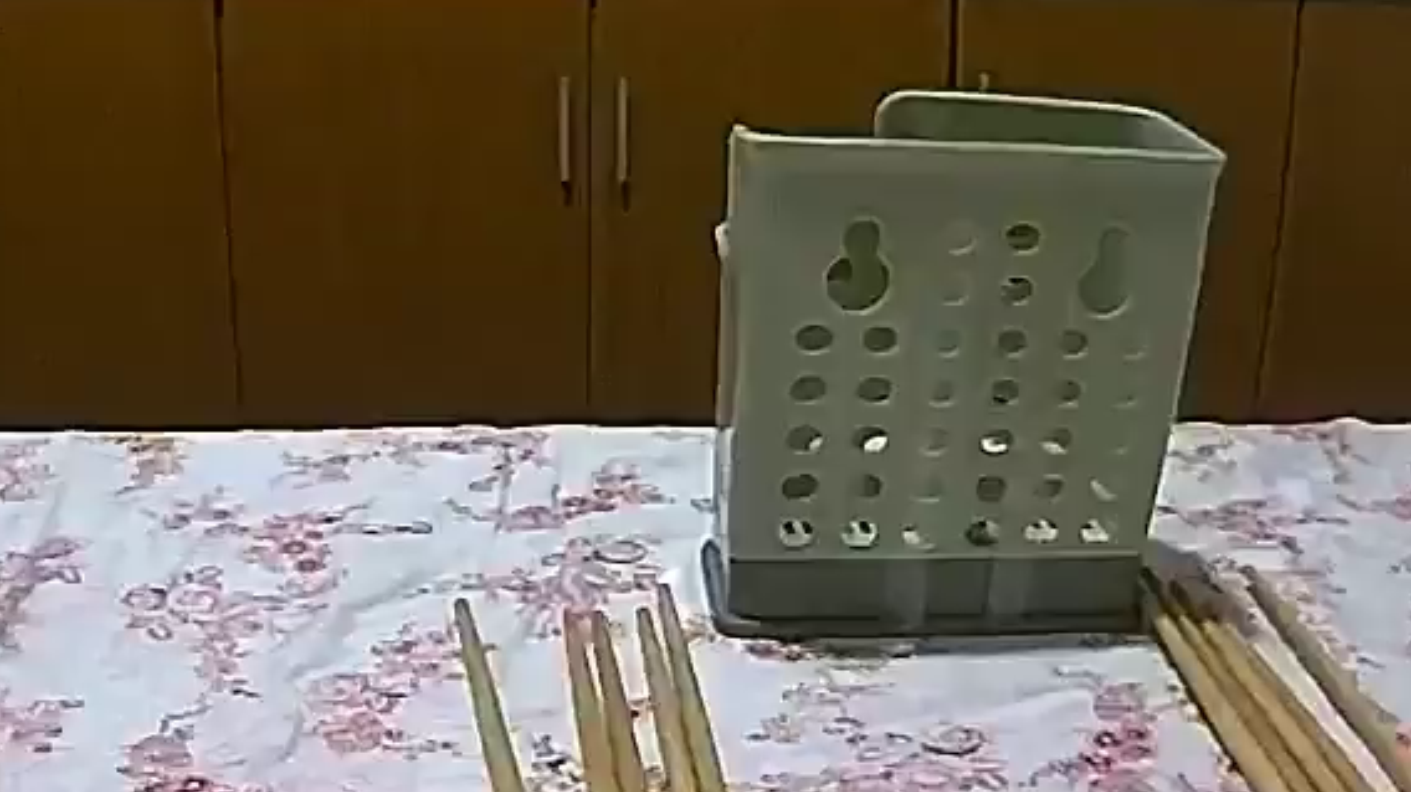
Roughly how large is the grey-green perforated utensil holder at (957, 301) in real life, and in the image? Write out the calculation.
Real span ≈ 15.6 cm
Edge pixels: (951, 631), (976, 95)
Span in pixels = √((976 - 951)² + (631 - 95)²) = 537 px
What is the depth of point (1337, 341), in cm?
163.4
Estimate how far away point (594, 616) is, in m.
0.44
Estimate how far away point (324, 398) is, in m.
1.68
